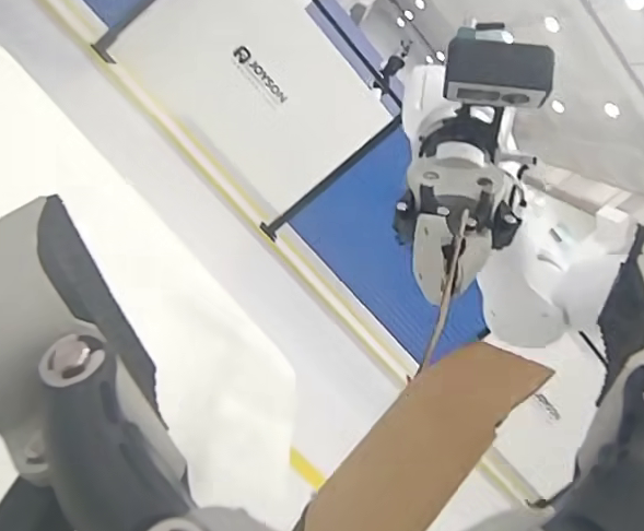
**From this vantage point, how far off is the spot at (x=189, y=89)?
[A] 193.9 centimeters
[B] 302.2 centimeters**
[B]

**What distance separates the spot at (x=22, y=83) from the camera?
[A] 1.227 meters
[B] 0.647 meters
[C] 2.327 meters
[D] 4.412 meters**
[B]

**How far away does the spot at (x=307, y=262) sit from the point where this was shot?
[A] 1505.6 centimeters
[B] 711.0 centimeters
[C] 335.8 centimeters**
[C]

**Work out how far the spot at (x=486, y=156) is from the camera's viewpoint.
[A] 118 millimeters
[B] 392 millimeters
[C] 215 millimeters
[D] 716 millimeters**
[B]

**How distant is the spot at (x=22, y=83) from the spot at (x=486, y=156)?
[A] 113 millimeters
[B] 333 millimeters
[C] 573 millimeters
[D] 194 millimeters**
[C]

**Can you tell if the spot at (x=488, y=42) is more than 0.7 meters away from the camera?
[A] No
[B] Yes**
[A]

